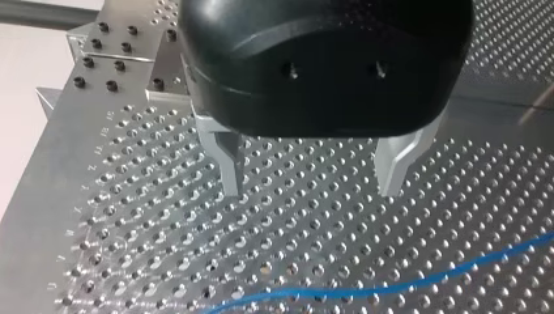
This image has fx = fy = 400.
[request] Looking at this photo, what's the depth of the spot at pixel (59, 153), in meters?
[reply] Around 0.327 m.
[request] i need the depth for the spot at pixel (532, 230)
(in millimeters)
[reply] Depth: 356 mm.
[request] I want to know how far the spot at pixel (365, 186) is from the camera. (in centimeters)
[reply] It's about 35.6 cm away.
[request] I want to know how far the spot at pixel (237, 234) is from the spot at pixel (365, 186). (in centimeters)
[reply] That's roughly 12.5 cm.
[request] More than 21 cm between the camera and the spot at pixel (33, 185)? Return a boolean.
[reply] True
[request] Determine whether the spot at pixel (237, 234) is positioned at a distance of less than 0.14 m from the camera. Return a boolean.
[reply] False
